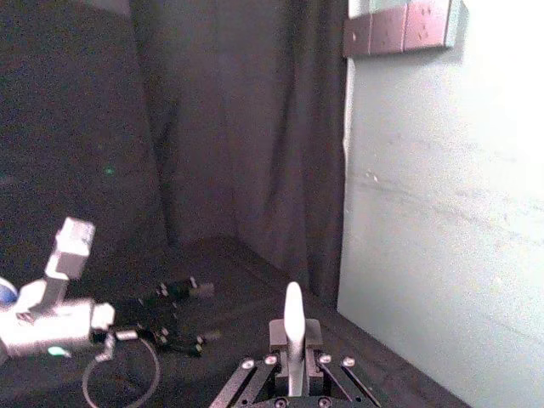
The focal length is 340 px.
Between the spot at pixel <112, 342> and the spot at pixel <339, 91>, which is nearer the lens?
Answer:
The spot at pixel <112, 342>.
Which one's further back, the spot at pixel <462, 64> or the spot at pixel <264, 42>?
Answer:
The spot at pixel <264, 42>.
Does the spot at pixel <93, 338> sit beyond the 29 cm mark from the camera? True or false?
Answer:
True.
